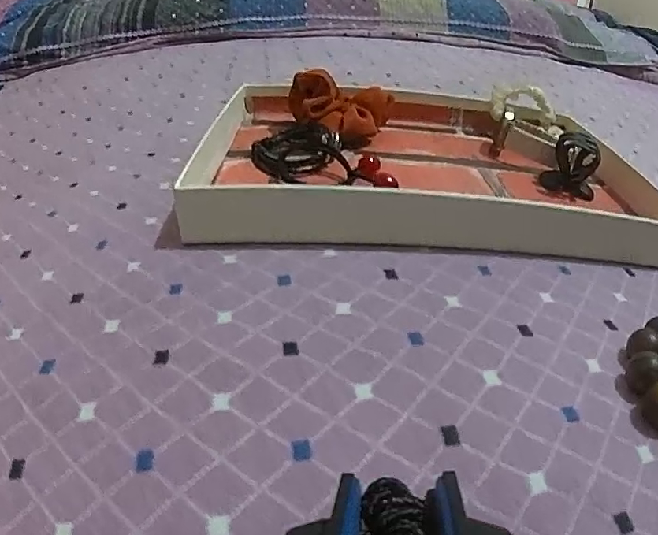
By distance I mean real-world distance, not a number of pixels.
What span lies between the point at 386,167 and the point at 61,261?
0.768ft

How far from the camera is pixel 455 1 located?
1.023m

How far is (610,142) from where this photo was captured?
510 mm

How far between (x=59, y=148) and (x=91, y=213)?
0.616 ft

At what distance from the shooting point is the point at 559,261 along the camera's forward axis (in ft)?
0.876

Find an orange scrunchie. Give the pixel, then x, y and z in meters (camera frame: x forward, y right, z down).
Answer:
[338,105], at (0.397, 0.005, -0.138)

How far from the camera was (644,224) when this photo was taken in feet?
0.839

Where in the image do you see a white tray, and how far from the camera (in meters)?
(434, 224), 0.260 meters

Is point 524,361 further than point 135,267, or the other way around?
point 135,267

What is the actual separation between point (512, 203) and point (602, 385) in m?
0.112

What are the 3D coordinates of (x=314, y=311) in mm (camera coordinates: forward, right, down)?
(218, -6, 20)

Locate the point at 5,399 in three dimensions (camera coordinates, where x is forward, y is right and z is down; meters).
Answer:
(0.165, -0.138, 0.046)

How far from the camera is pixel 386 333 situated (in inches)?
8.11

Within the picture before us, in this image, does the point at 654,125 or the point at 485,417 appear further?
the point at 654,125

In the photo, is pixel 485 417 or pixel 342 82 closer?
pixel 485 417

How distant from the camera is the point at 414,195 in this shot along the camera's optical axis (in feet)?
0.819

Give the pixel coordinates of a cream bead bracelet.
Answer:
(522, 105)

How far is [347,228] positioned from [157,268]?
0.102 metres

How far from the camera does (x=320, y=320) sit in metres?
0.212

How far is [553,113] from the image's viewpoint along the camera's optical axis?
43.9 centimetres
